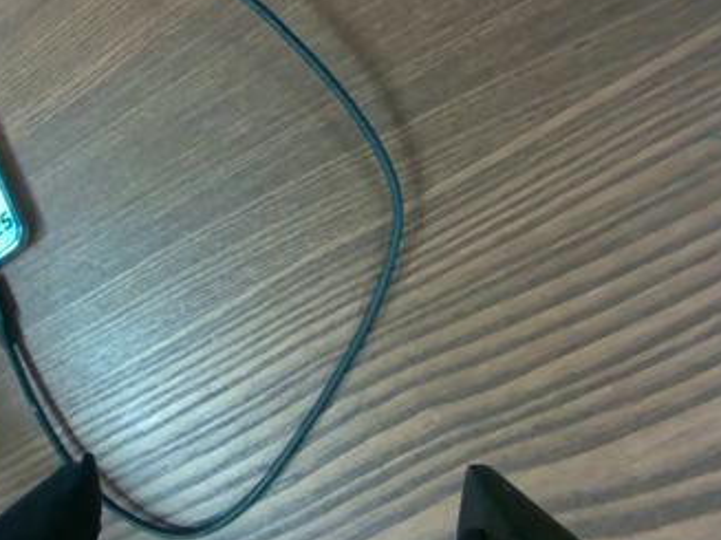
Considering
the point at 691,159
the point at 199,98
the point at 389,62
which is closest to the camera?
the point at 691,159

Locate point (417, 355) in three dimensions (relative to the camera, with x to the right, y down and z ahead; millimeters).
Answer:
(20, 31, 269)

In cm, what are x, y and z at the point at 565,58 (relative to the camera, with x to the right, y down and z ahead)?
(7.2, -7.5, 25.9)

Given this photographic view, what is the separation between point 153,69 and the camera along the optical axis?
30.1 cm

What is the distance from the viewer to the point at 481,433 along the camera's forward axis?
26.3 centimetres

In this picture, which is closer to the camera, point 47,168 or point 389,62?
point 389,62

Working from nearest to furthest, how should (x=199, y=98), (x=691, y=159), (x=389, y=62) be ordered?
(x=691, y=159)
(x=389, y=62)
(x=199, y=98)

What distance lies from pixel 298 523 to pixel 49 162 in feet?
0.63

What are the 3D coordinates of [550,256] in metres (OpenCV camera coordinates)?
(0.065, -0.005, 0.259)

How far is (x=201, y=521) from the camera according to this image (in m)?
0.29

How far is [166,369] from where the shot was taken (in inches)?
11.61

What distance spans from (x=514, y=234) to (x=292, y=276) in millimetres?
85

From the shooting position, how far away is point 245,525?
28.4cm

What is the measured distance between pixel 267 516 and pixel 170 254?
113 mm

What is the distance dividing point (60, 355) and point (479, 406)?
0.18 metres

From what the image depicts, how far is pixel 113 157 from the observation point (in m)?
0.30

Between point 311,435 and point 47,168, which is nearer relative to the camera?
point 311,435

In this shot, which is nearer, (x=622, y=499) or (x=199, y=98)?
(x=622, y=499)

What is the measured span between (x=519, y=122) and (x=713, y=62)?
0.209 ft

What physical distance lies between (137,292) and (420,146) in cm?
13.3

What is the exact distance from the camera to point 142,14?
0.30m

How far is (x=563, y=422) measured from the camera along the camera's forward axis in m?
0.26

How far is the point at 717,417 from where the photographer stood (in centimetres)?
24.5
